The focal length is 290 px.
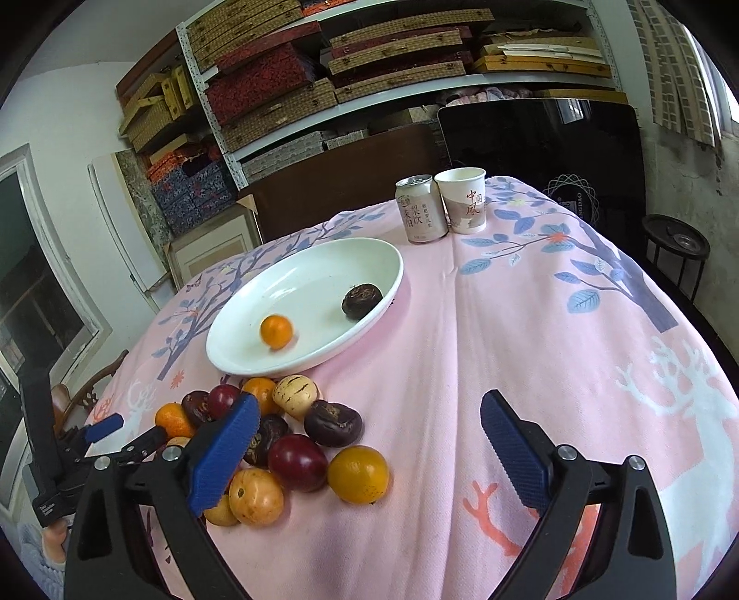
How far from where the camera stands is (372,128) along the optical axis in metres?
1.09

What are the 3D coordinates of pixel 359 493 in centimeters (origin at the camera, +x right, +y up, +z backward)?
(-0.7, -10.1, -13.8)

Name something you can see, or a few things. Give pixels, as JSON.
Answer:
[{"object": "plate", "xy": [259, 361]}]

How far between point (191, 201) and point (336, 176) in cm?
85.7

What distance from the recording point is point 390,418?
19.6cm

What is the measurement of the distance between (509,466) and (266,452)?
0.17 metres

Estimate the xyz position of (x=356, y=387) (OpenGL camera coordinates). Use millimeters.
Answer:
(-12, -61, -231)

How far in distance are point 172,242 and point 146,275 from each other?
0.24m

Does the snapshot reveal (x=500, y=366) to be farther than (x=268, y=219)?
No

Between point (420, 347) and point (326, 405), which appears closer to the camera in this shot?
point (326, 405)

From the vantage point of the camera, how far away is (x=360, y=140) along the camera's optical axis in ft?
3.23

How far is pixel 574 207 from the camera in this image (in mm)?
896

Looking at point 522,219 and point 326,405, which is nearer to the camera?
point 326,405

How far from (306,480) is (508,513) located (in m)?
0.12

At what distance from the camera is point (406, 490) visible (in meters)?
0.15

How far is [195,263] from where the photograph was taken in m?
1.27

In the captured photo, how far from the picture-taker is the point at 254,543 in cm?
13.8

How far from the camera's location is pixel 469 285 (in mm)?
279
